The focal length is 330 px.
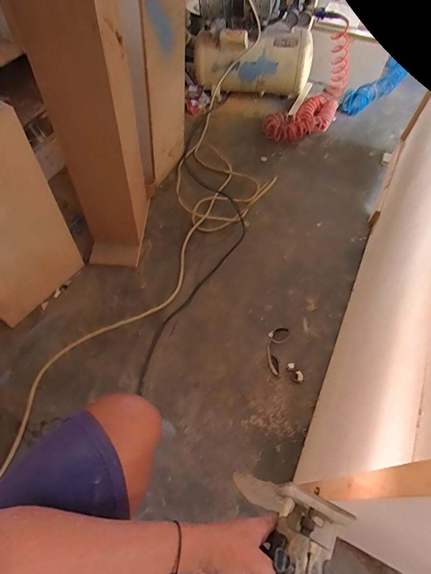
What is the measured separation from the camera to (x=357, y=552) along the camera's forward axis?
658 mm

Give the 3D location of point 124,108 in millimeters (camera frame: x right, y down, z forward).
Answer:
(-210, -411, 757)

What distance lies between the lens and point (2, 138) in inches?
25.19

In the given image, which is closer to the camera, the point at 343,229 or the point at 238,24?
the point at 343,229

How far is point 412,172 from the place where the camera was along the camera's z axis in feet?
3.048

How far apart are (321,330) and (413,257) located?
0.385m

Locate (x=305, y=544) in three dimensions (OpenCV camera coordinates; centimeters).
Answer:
(10.8, 31.1, 39.7)

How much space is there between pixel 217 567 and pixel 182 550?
4.4 centimetres

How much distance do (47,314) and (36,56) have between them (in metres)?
0.591

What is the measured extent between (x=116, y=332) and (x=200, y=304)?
23.9 cm

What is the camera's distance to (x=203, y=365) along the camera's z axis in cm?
82.5

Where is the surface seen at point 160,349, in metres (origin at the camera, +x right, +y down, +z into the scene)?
(-0.143, 0.162, 0.850)

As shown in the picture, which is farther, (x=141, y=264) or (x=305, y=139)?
(x=305, y=139)

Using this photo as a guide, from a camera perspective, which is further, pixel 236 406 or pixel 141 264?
pixel 141 264

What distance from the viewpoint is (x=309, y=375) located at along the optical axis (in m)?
0.831

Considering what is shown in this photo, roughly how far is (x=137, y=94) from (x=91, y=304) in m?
0.585

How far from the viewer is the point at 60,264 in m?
0.878

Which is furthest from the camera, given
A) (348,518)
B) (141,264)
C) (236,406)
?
(141,264)

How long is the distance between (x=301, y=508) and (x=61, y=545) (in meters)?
0.315

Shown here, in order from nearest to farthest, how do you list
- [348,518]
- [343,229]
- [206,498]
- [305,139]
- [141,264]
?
[348,518], [206,498], [141,264], [343,229], [305,139]

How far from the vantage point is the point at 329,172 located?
1.343m

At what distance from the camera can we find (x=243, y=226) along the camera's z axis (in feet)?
3.606

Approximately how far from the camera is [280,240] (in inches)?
43.30
